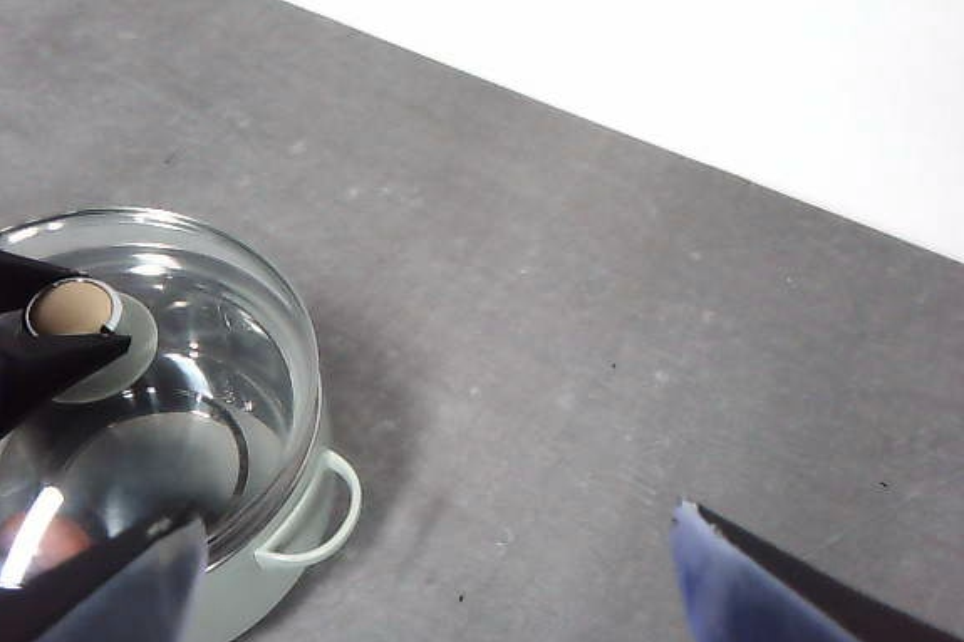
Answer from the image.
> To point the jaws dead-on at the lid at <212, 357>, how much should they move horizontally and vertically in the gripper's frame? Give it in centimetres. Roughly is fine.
Aligning the claw with the lid at <212, 357> in the gripper's own frame takes 16 cm to the left and 11 cm down.
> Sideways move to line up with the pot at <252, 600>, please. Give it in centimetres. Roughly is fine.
11 cm to the left to line up with the pot at <252, 600>.
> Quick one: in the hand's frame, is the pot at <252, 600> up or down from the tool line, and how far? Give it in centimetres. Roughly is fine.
The up/down move of the end effector in its own frame that lines it up with the pot at <252, 600> is 21 cm down.
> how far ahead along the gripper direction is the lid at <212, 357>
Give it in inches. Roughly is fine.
Approximately 15 in.
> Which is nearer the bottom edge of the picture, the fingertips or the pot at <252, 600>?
The pot at <252, 600> is closer to the bottom edge than the fingertips.
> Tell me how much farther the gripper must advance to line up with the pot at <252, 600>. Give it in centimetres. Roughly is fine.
Around 24 cm forward.
